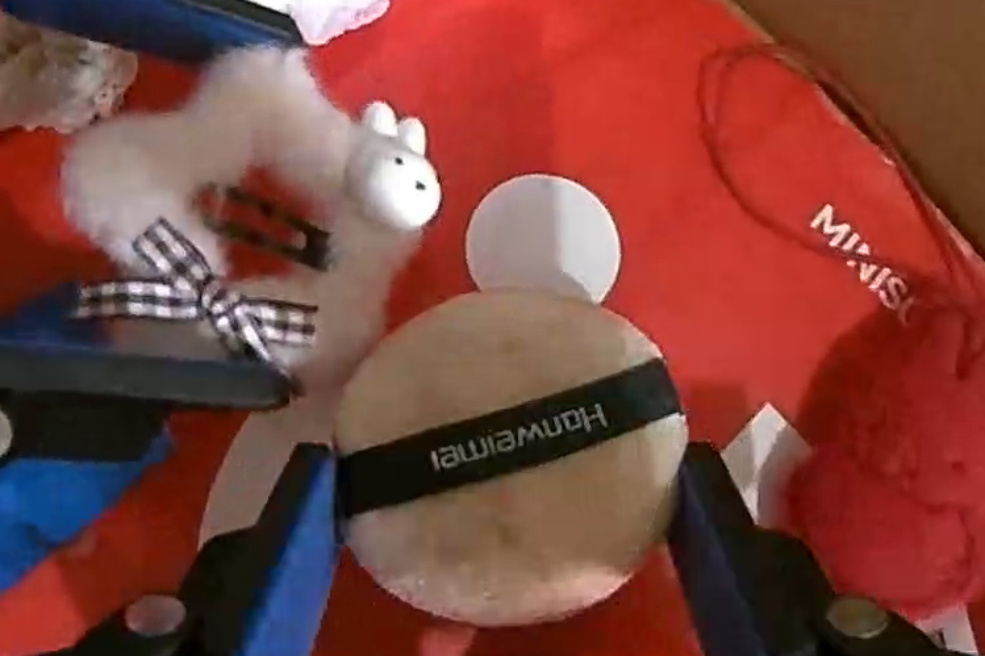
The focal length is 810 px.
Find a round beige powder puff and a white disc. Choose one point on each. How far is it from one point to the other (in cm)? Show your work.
Round beige powder puff: at (501, 466), depth ≈ 11.3 cm
White disc: at (541, 242), depth ≈ 16.4 cm
Difference across the image ≈ 3.4 cm
Depth difference = 16.4 − 11.3 = 5.1 cm
Total distance = √(difference across the image² + depth difference²) = √(3.4² + 5.1²) = 6.1 cm
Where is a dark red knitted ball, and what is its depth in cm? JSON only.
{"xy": [922, 466], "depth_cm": 12.7}
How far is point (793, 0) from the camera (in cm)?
16.5
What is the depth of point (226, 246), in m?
0.121
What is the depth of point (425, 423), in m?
0.116
